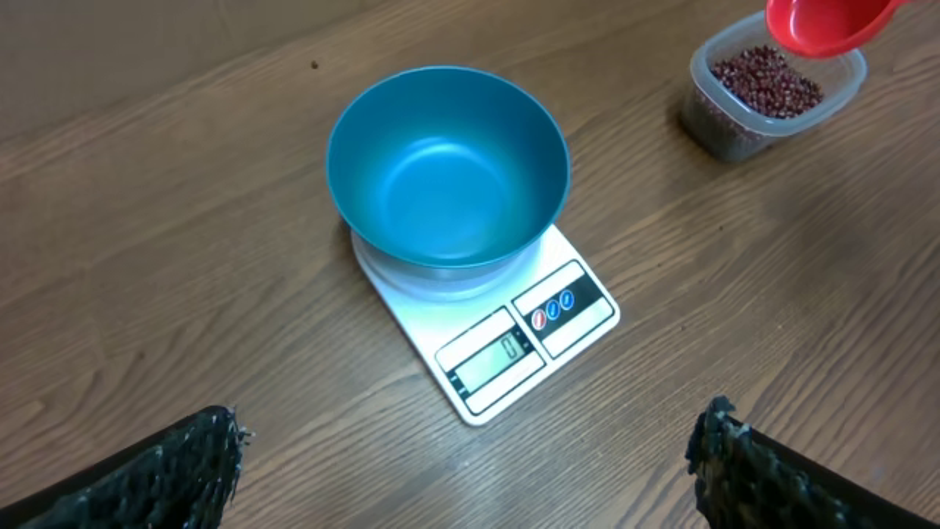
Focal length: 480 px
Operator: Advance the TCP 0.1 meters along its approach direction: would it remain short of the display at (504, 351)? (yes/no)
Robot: yes
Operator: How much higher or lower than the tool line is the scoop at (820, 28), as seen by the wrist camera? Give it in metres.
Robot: up by 0.075 meters
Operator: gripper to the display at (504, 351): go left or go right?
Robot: right
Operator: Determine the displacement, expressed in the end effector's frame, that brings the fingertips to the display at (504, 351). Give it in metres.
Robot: right by 0.024 meters; down by 0.144 meters; forward by 0.223 meters
